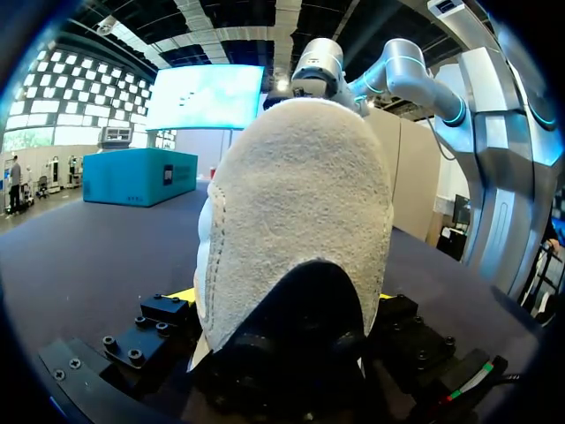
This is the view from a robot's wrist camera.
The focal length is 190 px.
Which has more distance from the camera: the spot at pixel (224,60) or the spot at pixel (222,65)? spot at pixel (224,60)
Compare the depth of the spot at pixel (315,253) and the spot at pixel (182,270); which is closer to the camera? spot at pixel (315,253)
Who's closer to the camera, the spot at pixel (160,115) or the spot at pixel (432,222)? spot at pixel (160,115)
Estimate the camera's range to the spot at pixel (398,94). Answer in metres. 0.35
